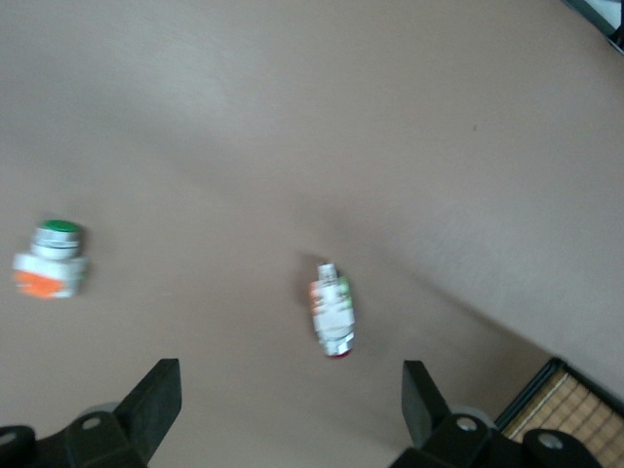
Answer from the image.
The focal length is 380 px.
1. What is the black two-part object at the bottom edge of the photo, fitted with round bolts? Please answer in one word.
Gripper
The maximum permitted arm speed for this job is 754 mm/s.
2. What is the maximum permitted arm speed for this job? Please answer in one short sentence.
The maximum permitted arm speed is 754 mm/s.
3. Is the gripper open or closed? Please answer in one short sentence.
The gripper is open.
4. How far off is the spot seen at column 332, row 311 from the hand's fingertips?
about 15.8cm
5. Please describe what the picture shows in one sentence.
The picture shows a blurry view of a plain beige surface with two small, mainly white objects on it, two black gripper fingers at the bottom edge, and a dark-rimmed object with a tan grid pattern in the lower right corner.
